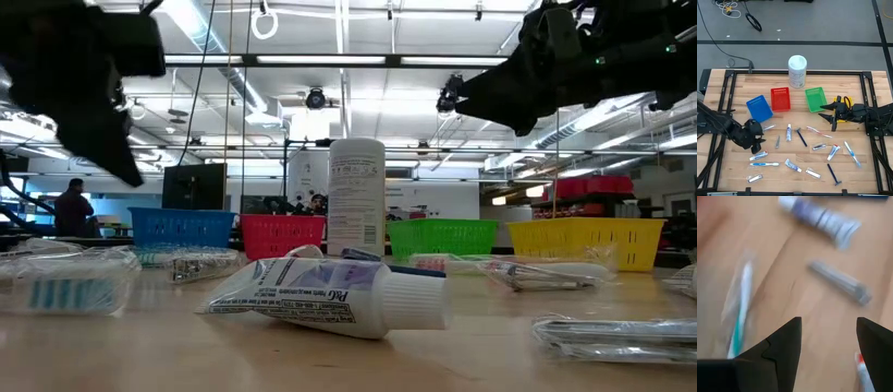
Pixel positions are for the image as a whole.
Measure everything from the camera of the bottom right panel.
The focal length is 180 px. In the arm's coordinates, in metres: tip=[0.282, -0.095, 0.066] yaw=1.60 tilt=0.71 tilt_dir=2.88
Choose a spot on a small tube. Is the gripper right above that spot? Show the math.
Small tube: pixel (820, 217)
Spot straight below the gripper: (807, 337)
Error right in the picture ≈ 0.010 m
Error up in the picture ≈ 0.132 m
Picture right, in the arm's axes = (cos(yaw), sin(yaw)) = (cos(1.60), sin(1.60)) = (-0.029, 1.000)
Picture up, in the arm's axes = (-sin(yaw), cos(yaw)) = (-1.000, -0.029)
Move = error right * picture right + error up * picture up = 0.010 * (-0.029, 1.000) + 0.132 * (-1.000, -0.029) = (-0.132, 0.006) m
New position = tip + move = (0.282, -0.095) + (-0.132, 0.006) = (0.150, -0.089) m
Distance to move = sqrt((-0.132)^2 + 0.006^2) = 0.132 m
Lined up (within 0.02 m)? 0.132 >= 0.02, so no
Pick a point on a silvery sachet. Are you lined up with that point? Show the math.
Silvery sachet: pixel (840, 282)
Spot straight below the gripper: (807, 337)
Error right in the picture ≈ 0.035 m
Error up in the picture ≈ 0.060 m
Picture right, in the arm's axes = (cos(yaw), sin(yaw)) = (cos(1.60), sin(1.60)) = (-0.029, 1.000)
Picture up, in the arm's axes = (-sin(yaw), cos(yaw)) = (-1.000, -0.029)
Move = error right * picture right + error up * picture up = 0.035 * (-0.029, 1.000) + 0.060 * (-1.000, -0.029) = (-0.061, 0.033) m
New position = tip + move = (0.282, -0.095) + (-0.061, 0.033) = (0.221, -0.062) m
Distance to move = sqrt((-0.061)^2 + 0.033^2) = 0.069 m
Lined up (within 0.02 m)? 0.069 >= 0.02, so no
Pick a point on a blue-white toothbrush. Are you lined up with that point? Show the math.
Blue-white toothbrush: pixel (741, 310)
Spot straight below the gripper: (807, 337)
Error right in the picture ≈ -0.064 m
Error up in the picture ≈ 0.025 m
Picture right, in the arm's axes = (cos(yaw), sin(yaw)) = (cos(1.60), sin(1.60)) = (-0.029, 1.000)
Picture up, in the arm's axes = (-sin(yaw), cos(yaw)) = (-1.000, -0.029)
Move = error right * picture right + error up * picture up = -0.064 * (-0.029, 1.000) + 0.025 * (-1.000, -0.029) = (-0.023, -0.065) m
New position = tip + move = (0.282, -0.095) + (-0.023, -0.065) = (0.259, -0.160) m
Distance to move = sqrt((-0.023)^2 + (-0.065)^2) = 0.069 m
Lined up (within 0.02 m)? 0.069 >= 0.02, so no
